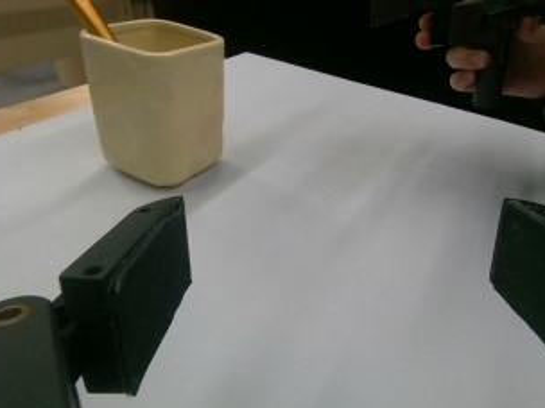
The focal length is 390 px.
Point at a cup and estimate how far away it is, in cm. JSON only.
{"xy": [155, 72], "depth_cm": 26.0}
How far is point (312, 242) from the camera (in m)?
0.295
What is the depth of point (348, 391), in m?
0.205
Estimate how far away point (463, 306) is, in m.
0.261
